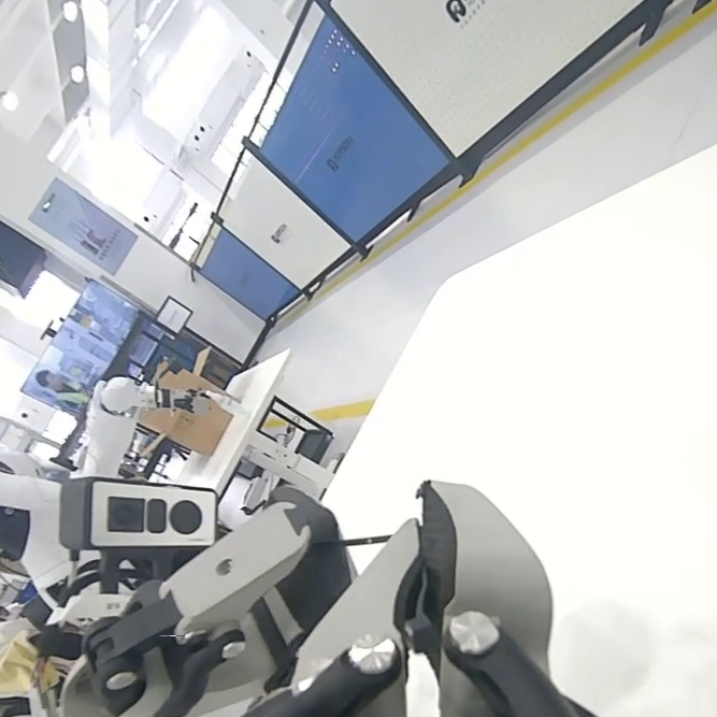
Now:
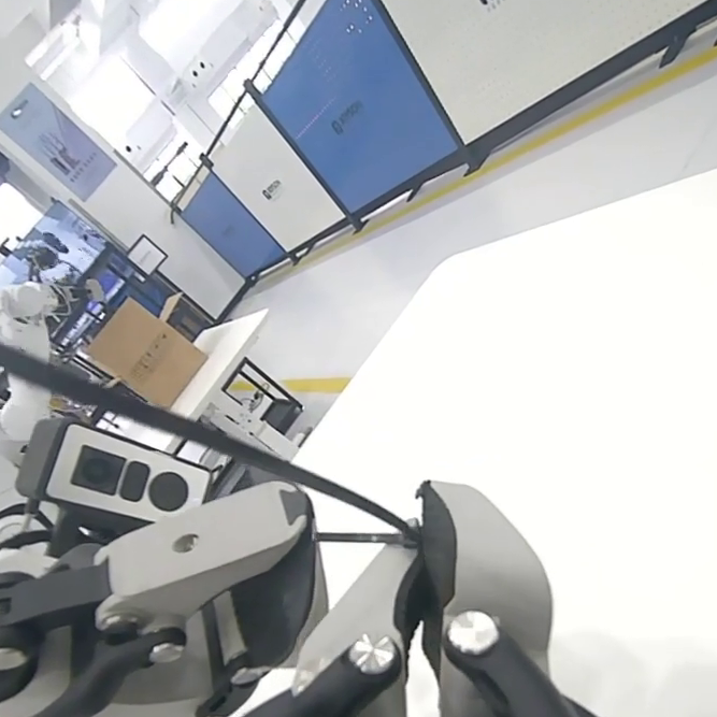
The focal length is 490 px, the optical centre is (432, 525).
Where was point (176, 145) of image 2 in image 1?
[188, 207]
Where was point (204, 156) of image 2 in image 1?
[215, 214]
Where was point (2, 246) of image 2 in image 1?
[48, 328]
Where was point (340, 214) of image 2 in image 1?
[345, 245]
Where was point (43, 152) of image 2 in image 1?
[73, 237]
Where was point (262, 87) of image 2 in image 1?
[259, 139]
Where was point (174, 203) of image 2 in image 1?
[193, 262]
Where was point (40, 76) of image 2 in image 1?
[62, 169]
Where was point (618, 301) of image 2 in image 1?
[606, 299]
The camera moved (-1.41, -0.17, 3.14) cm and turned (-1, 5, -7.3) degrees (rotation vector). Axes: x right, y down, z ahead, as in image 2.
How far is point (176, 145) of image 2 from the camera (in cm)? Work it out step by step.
In image 1: (188, 207)
Lens distortion: too large to triangulate
Depth by eye ~ 419.3 cm
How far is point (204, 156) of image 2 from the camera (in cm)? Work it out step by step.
In image 1: (215, 214)
Lens distortion: small
With the camera's turn undone = (215, 214) rotated by (1, -5, 7.3) degrees = (204, 160)
Parallax in y = 160 - 156 = 4 px, too small to triangulate
Depth by eye ~ 380.8 cm
